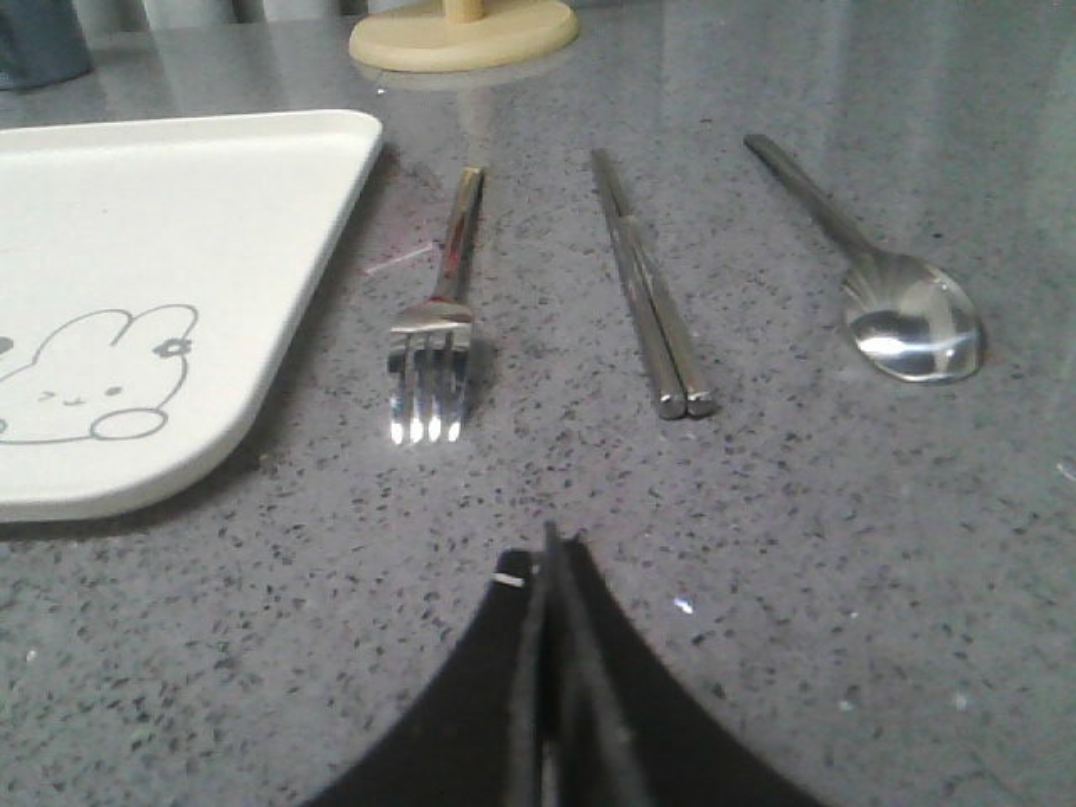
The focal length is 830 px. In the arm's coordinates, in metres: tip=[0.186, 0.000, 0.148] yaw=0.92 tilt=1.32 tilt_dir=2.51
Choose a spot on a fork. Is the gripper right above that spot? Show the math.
Fork: at (436, 328)
Going straight down, the gripper lands at: (581, 775)
Gap right in the picture ≈ -0.033 m
Gap up in the picture ≈ 0.122 m
Picture right, in the arm's axes = (cos(yaw), sin(yaw)) = (cos(0.92), sin(0.92)) = (0.606, 0.796)
Picture up, in the arm's axes = (-sin(yaw), cos(yaw)) = (-0.796, 0.606)
Move = gap right × picture right + gap up × picture up = -0.033 × (0.606, 0.796) + 0.122 × (-0.796, 0.606) = (-0.117, 0.048) m
Goal = tip + move = (0.186, 0.000) + (-0.117, 0.048) = (0.069, 0.048) m
Length of the move = √((-0.117)² + 0.048²) = 0.126 m
Lined up (within 0.02 m)? 0.126 ≥ 0.02, so no
